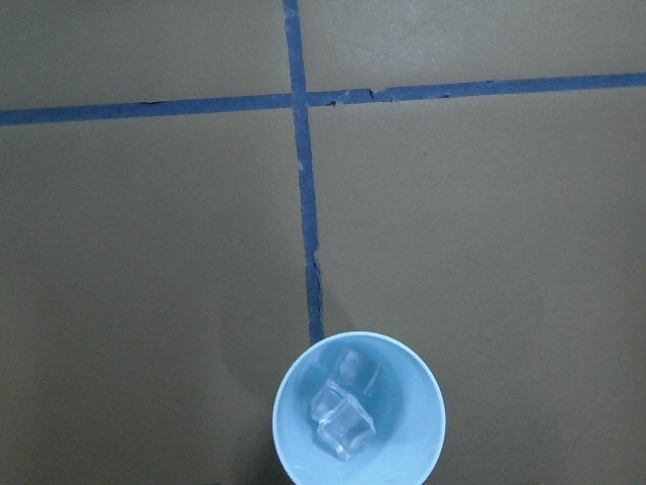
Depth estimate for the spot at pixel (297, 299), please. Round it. 29 centimetres.
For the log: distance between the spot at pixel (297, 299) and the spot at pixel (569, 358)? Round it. 18 centimetres.
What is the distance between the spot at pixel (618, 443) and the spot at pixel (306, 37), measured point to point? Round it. 33 centimetres.
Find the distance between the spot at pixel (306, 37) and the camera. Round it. 31 centimetres.
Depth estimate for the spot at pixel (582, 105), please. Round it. 32 centimetres.
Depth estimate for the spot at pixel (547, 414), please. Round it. 29 centimetres.
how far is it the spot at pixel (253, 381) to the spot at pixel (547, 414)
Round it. 19 centimetres.
